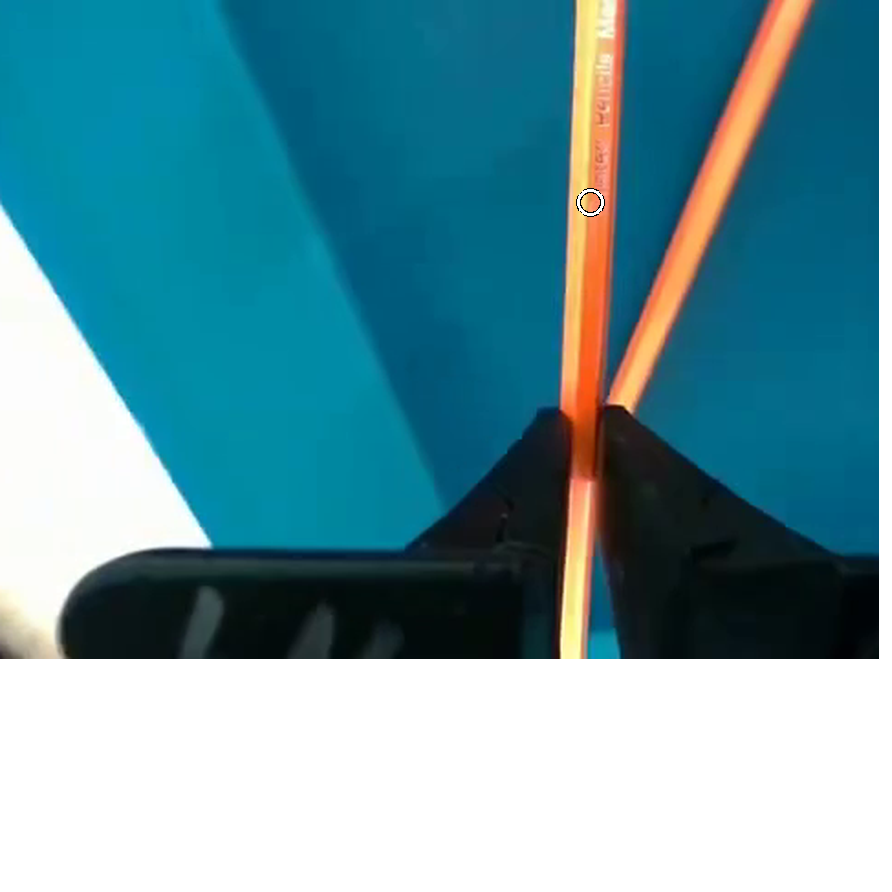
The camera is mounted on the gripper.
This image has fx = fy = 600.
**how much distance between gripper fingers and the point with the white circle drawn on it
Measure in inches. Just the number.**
1.7

